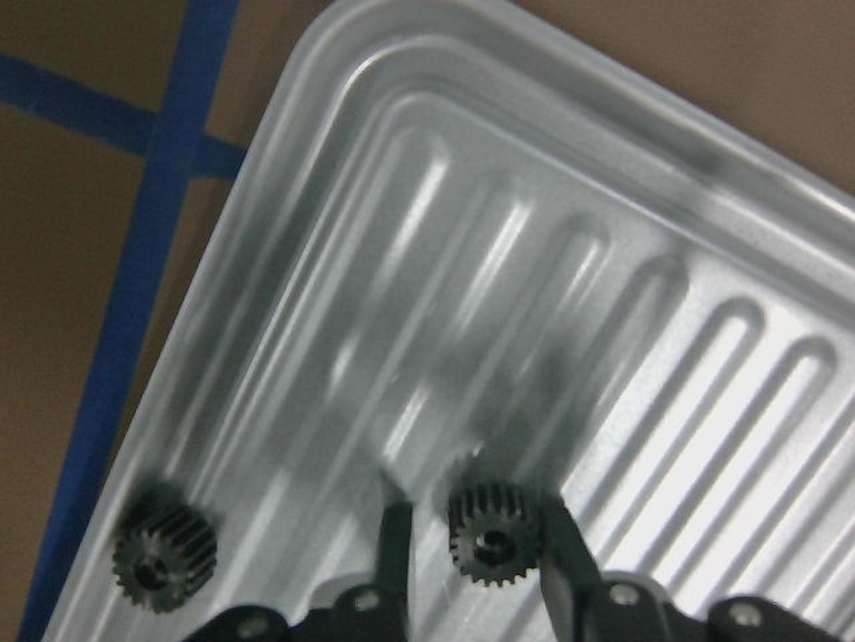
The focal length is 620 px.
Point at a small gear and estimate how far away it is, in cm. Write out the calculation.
Pixel: (494, 524)
Edges: (494, 482), (494, 581)
Size in the image = 581 - 482 = 99 px
Real size ≈ 2.2 cm
Depth = focal length * real size / size in the image = 620 * 2.2 / 99 = 13.8 cm
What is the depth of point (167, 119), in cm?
13.4
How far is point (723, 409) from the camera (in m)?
0.14
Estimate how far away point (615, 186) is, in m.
0.13
